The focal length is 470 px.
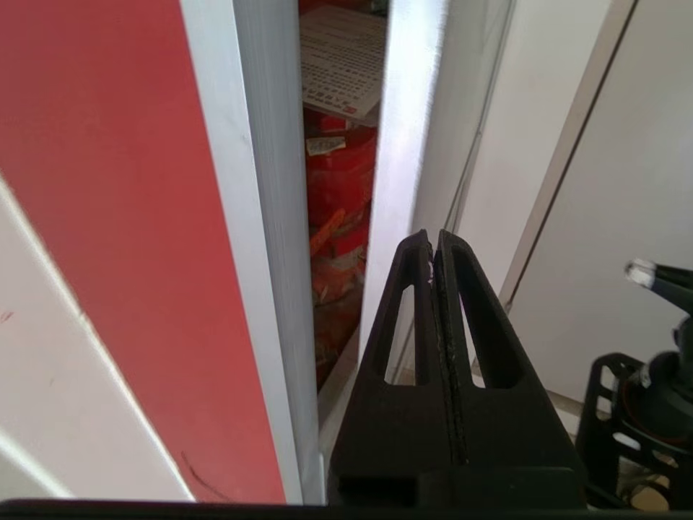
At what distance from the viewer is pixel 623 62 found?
732 mm

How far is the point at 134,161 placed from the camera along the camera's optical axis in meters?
0.240

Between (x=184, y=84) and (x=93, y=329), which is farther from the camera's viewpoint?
(x=93, y=329)

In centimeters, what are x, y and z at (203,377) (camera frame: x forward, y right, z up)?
(37.1, -10.8, -9.0)

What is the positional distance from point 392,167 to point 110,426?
0.376 meters

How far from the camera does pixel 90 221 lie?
29.3 centimetres

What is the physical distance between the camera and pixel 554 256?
1.027m

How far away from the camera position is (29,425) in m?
0.381

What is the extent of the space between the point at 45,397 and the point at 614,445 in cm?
58.9

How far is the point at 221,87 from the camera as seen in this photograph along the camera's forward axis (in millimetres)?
188

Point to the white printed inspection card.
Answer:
(342, 61)

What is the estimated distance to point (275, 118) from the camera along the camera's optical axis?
0.673 feet

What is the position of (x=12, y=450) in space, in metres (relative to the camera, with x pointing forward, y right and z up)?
(0.391, -0.260, -0.149)

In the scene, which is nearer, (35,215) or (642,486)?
(35,215)

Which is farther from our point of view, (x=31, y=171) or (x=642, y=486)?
(x=642, y=486)

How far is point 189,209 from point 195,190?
0.052 feet

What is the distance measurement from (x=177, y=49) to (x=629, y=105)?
0.820 meters

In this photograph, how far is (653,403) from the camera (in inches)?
20.61
